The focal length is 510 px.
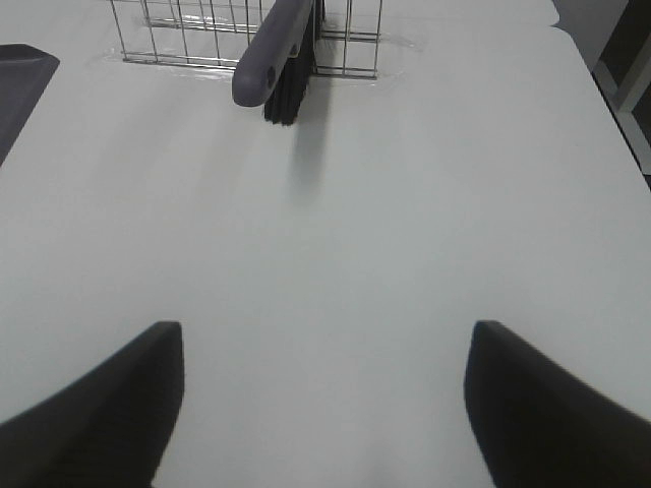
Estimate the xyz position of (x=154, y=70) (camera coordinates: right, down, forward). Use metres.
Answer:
(-0.195, -0.177, 0.583)

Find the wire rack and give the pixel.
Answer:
(202,31)

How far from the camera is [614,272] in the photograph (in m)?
0.413

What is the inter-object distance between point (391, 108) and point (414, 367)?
30.1 cm

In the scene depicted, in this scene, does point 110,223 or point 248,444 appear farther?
point 110,223

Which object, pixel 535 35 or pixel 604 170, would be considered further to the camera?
pixel 535 35

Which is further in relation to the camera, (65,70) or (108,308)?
(65,70)

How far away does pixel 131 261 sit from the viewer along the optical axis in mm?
411

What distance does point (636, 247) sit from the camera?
432 mm

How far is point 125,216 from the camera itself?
442 mm

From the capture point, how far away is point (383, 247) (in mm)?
426

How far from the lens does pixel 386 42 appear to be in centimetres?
63.8

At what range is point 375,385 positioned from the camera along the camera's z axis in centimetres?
34.6

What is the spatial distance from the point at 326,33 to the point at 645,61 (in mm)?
1117

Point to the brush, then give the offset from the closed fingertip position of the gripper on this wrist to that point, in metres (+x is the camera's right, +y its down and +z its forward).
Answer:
(270, 46), offset (-0.045, -0.177, 0.291)

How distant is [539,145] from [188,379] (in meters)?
0.399

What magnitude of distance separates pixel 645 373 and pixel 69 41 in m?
0.669

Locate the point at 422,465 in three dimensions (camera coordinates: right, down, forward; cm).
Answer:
(5.9, 14.6, 31.4)

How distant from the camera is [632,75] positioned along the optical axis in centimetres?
142.6
